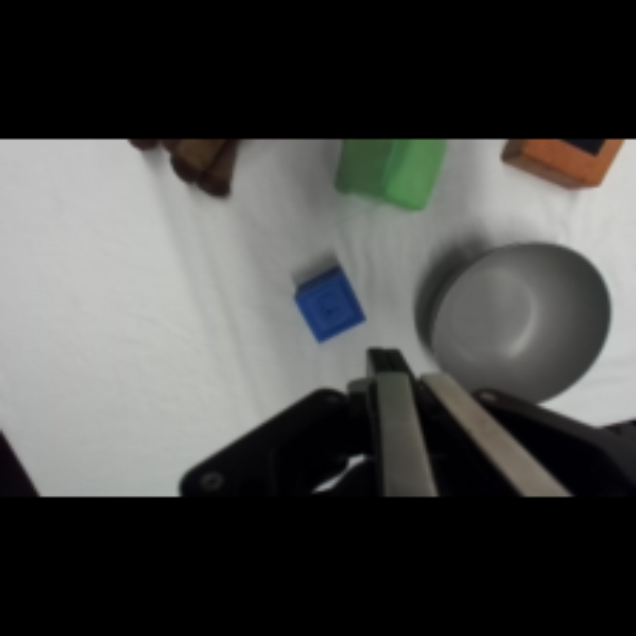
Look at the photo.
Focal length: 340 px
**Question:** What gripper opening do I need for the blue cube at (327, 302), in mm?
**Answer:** Approximately 55 mm.

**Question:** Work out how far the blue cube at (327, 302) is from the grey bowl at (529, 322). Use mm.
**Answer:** Approximately 244 mm.

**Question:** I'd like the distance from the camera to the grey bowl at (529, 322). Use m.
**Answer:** Approximately 0.402 m.

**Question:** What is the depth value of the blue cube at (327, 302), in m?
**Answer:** Approximately 0.348 m.

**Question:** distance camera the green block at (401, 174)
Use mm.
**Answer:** Approximately 322 mm.

